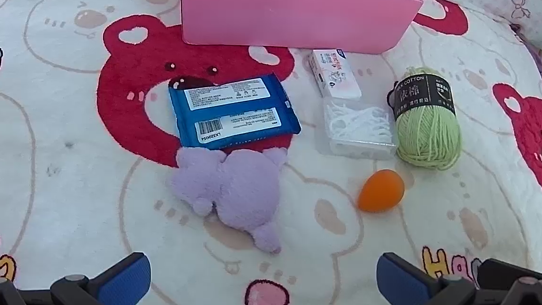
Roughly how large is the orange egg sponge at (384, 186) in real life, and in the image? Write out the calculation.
Physical span: about 4.9 cm
Edge pixels: (372, 213), (392, 169)
Apparent span = sqrt((392 - 372)^2 + (213 - 169)^2) = 48 px
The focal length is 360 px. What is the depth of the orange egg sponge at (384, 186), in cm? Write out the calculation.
Distance from the camera = focal length * physical span / apparent span = 360 * 4.9 / 48 = 36.8 cm
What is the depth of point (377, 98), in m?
0.425
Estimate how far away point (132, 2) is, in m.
0.436
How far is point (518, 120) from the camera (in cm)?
44.6
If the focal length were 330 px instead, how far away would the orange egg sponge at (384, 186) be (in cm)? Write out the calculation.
Distance from the camera = focal length * physical span / apparent span = 330 * 4.9 / 48 = 33.7 cm
